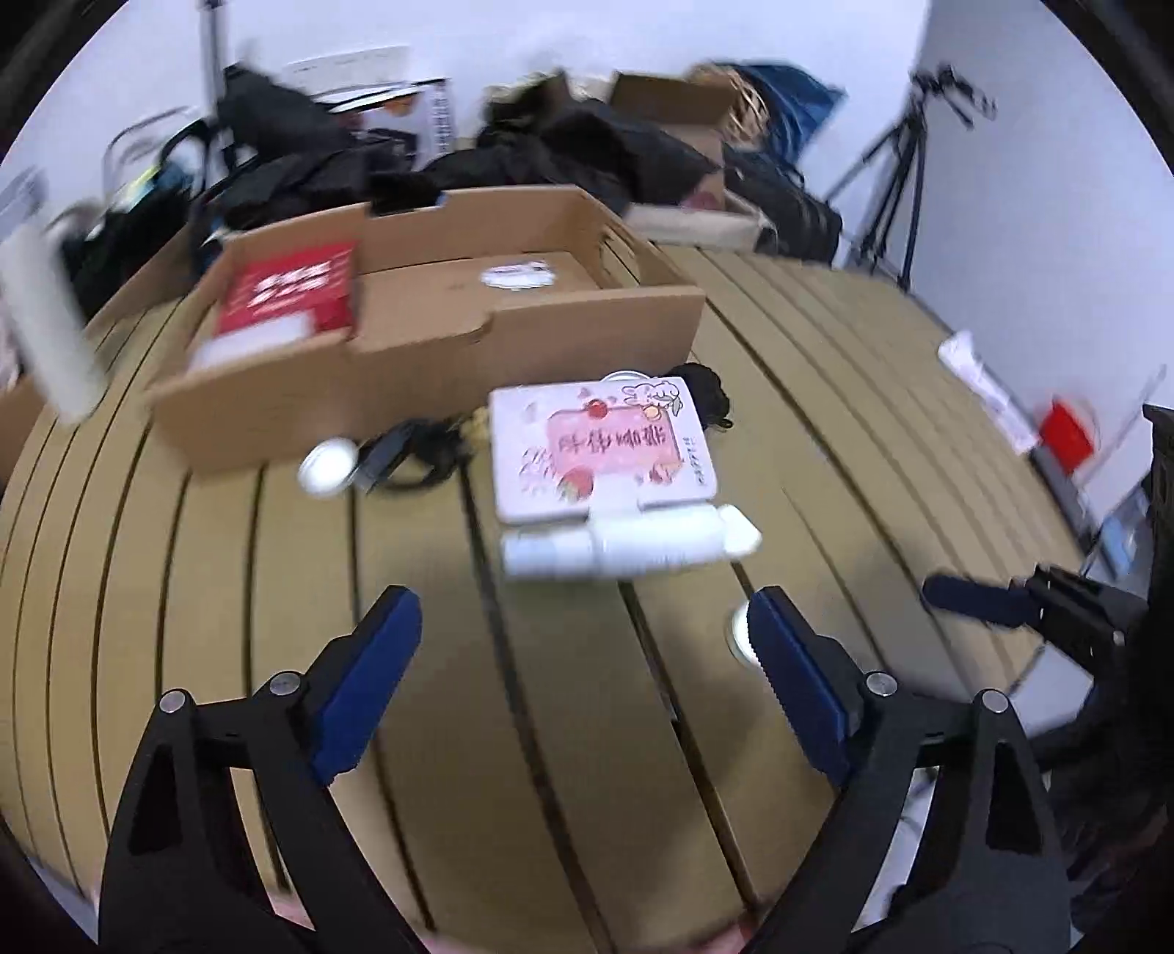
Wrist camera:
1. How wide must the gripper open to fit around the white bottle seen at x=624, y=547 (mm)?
I'd say 27 millimeters.
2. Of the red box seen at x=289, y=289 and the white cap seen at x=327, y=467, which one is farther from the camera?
The red box lies farther out.
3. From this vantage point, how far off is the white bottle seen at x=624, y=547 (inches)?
Somewhere near 7 inches.
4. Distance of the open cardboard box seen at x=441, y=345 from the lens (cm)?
20 centimeters, roughly.
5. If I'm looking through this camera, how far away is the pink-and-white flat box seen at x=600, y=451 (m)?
It's roughly 0.21 meters from the lens.
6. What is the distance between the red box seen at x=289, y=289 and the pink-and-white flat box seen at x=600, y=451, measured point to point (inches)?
About 10 inches, straight-line.
